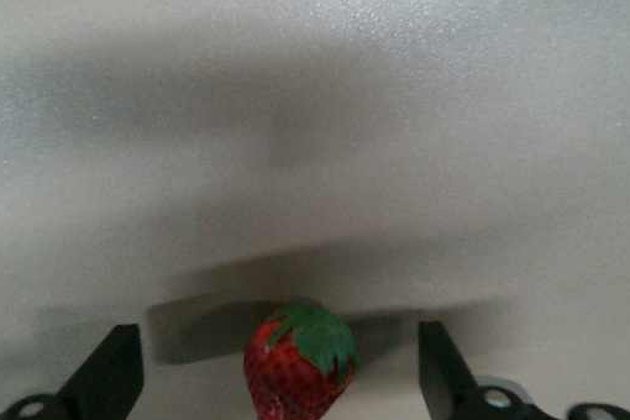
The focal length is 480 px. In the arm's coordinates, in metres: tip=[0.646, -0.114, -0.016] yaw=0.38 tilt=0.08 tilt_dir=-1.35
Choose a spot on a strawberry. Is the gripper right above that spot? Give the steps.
Strawberry: pixel (300, 353)
Going straight down, the gripper lands at: (281, 332)
Offset right in the picture ≈ 0.008 m
Offset up in the picture ≈ 0.015 m (measured in the arm's xy plane; from this camera angle, the point appears below the landing spot)
Picture right, in the arm's axes = (cos(yaw), sin(yaw)) = (cos(0.38), sin(0.38)) = (0.929, 0.371)
Picture up, in the arm's axes = (-sin(yaw), cos(yaw)) = (-0.371, 0.929)
Move = offset right × picture right + offset up × picture up = 0.008 × (0.929, 0.371) + 0.015 × (-0.371, 0.929) = (0.002, 0.017) m
Target = tip + move = (0.646, -0.114) + (0.002, 0.017) = (0.648, -0.097) m
Distance to move = √(0.002² + 0.017²) = 0.017 m
Lined up (within 0.02 m)? 0.017 < 0.02, so yes
